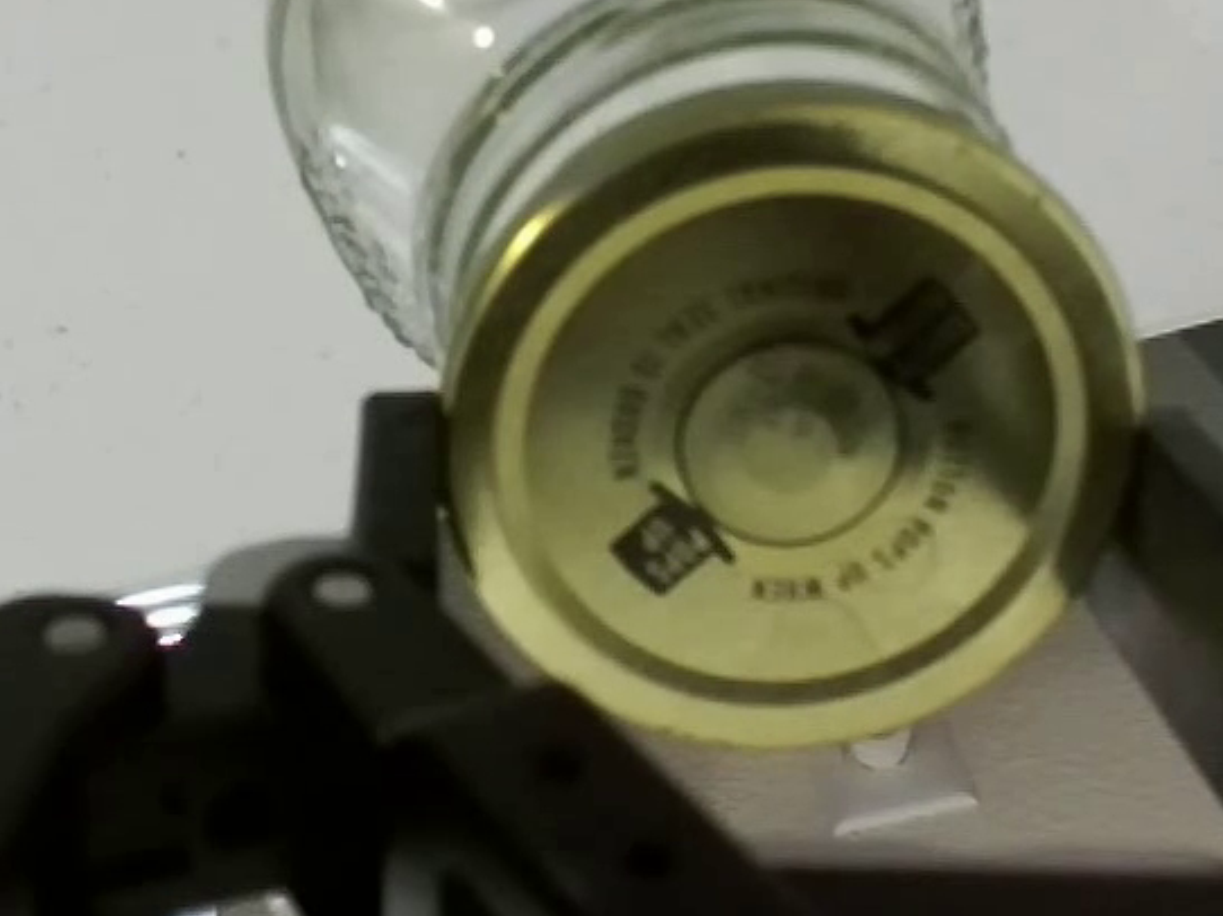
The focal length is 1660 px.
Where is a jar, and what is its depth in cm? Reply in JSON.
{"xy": [680, 204], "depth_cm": 14.5}
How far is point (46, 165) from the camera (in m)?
0.337
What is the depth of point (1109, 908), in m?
0.093
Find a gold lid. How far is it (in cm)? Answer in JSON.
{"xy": [790, 366], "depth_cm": 15.2}
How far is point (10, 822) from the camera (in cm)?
9.4
